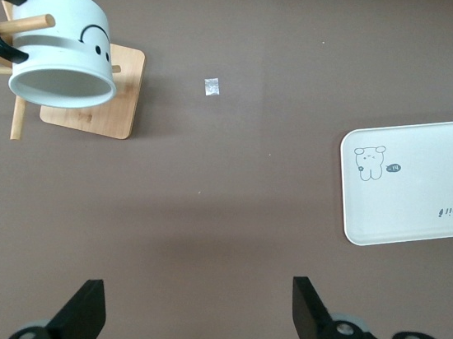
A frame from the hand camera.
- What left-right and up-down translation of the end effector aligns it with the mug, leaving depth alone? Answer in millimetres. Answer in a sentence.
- That's 127 millimetres to the left and 141 millimetres up.
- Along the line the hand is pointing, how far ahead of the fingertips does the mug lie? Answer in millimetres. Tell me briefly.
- Approximately 122 millimetres.
